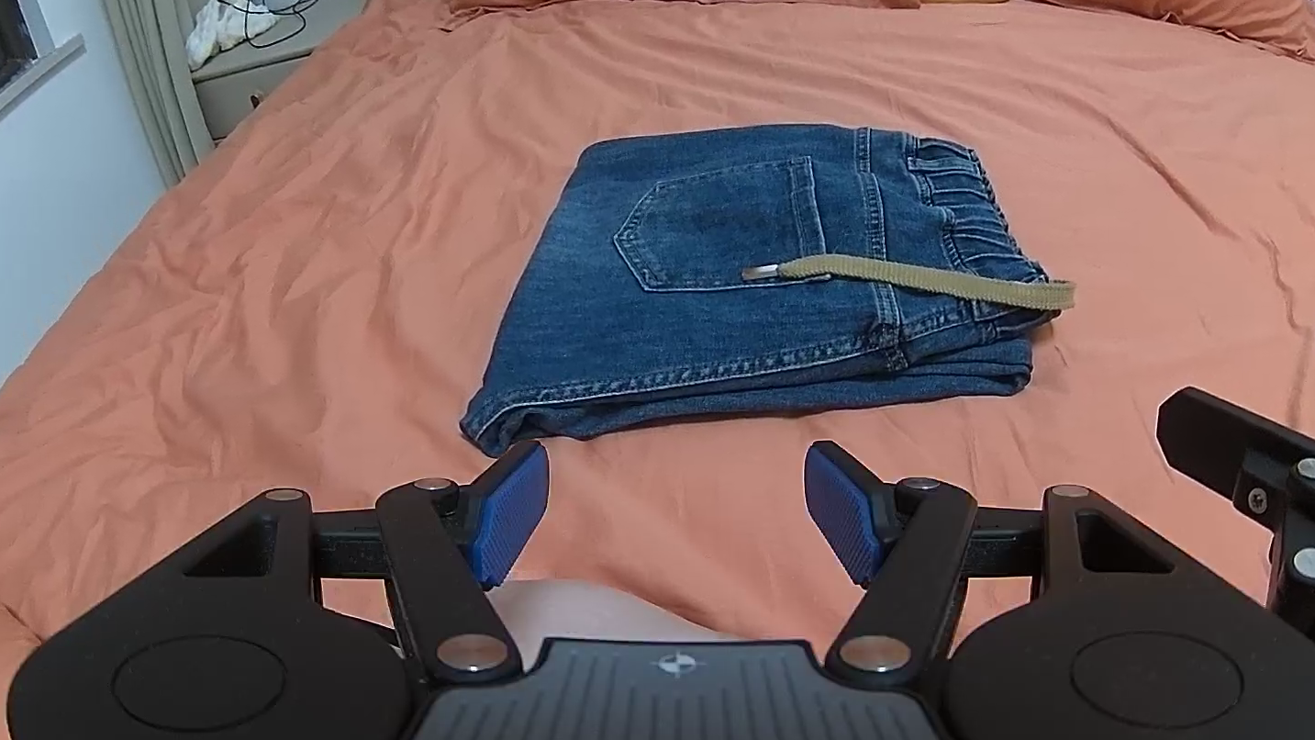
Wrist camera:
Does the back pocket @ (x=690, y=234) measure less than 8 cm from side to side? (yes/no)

no

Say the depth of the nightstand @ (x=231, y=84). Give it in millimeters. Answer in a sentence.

The distance from the camera to the nightstand @ (x=231, y=84) is 1094 mm.

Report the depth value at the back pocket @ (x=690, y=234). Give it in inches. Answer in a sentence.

In this image, the depth of the back pocket @ (x=690, y=234) is roughly 16.5 in.

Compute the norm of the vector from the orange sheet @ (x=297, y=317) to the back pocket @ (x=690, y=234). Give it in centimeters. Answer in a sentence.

The orange sheet @ (x=297, y=317) and the back pocket @ (x=690, y=234) sit about 29.0 cm from each other.

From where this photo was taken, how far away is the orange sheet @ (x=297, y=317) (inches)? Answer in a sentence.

The depth of the orange sheet @ (x=297, y=317) is 17.5 in.

